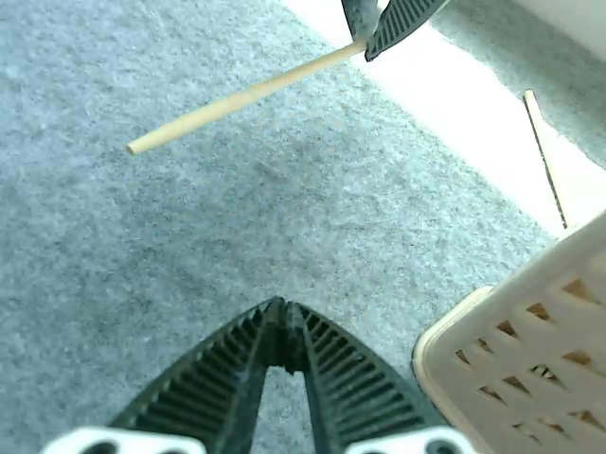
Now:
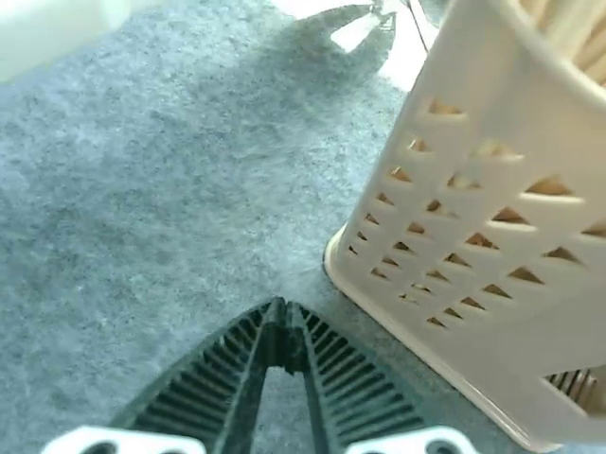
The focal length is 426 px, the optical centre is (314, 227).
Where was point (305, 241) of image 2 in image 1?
[394, 330]
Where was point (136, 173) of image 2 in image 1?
[229, 223]
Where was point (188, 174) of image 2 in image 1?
[281, 233]
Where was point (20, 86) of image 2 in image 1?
[133, 116]
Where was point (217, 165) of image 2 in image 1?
[311, 228]
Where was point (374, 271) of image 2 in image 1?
[484, 389]
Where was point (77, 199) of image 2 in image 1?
[165, 239]
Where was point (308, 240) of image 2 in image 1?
[397, 330]
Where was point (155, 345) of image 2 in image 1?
hidden
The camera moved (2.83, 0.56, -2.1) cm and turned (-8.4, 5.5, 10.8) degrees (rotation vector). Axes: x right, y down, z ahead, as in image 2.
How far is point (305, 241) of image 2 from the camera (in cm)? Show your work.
In image 1: (394, 330)
Lens distortion: small
With the camera's turn undone = (394, 330) rotated by (8.4, -5.5, -10.8) degrees = (363, 253)
Parallax in x = 363 − 305 = 58 px
Pixels from centre = 363 − 314 = 49 px
Depth = (focal length × move right − pixels from centre × move ahead) ÷ parallax = (426 × 2.83 − 49 × (-2.1)) ÷ 58 = (1205.58 − (-102.9)) ÷ 58 = 1308.48 ÷ 58 = 22.6 cm
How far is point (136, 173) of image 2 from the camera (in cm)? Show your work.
In image 1: (229, 223)
Lens distortion: small
With the camera's turn undone = (229, 223) rotated by (8.4, -5.5, -10.8) degrees = (179, 180)
Parallax in x = 179 − 136 = 43 px
Pixels from centre = 179 − 314 = -135 px
Depth = (focal length × move right − pixels from centre × move ahead) ÷ parallax = (426 × 2.83 − (-135) × (-2.1)) ÷ 43 = (1205.58 − 283.5) ÷ 43 = 922.08 ÷ 43 = 21.4 cm
